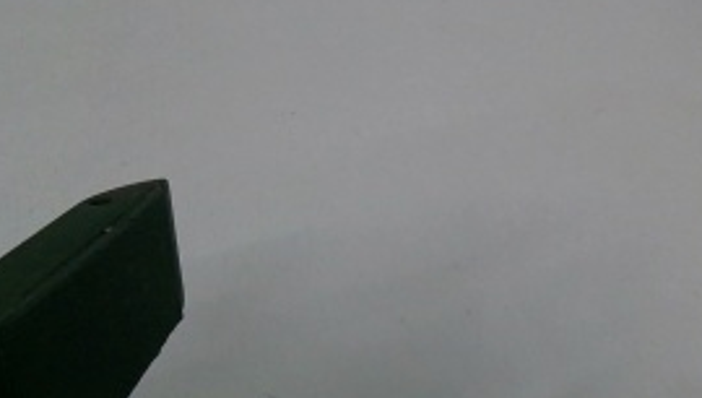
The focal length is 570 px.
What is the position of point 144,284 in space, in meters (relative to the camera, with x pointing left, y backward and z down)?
(0.030, -0.086, 0.012)

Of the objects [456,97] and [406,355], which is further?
[456,97]

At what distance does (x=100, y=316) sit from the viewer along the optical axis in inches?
3.00

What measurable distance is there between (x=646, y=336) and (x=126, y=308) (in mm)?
129

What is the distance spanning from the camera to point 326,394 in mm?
135

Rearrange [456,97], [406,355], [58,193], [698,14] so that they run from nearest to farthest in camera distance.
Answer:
[406,355] → [58,193] → [456,97] → [698,14]

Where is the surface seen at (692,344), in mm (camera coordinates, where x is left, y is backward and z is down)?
(-93, -144, 40)

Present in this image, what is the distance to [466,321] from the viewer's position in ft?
0.480

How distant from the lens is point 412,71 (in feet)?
0.667

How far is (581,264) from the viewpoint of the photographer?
158mm

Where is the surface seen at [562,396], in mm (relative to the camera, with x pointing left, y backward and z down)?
(-53, -135, 49)

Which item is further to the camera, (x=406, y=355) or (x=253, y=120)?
(x=253, y=120)

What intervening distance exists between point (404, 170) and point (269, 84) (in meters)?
0.057

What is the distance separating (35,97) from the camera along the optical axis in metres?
0.187

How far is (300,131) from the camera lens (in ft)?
0.602

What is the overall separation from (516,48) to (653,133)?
0.061m

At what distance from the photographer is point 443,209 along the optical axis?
0.551 feet

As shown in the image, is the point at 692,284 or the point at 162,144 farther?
the point at 162,144

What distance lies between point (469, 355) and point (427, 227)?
0.129 feet

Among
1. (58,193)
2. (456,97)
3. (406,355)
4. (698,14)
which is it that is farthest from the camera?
(698,14)

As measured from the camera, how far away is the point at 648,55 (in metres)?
0.218

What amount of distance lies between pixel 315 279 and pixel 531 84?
0.112m

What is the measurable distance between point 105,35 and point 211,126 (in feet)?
0.192
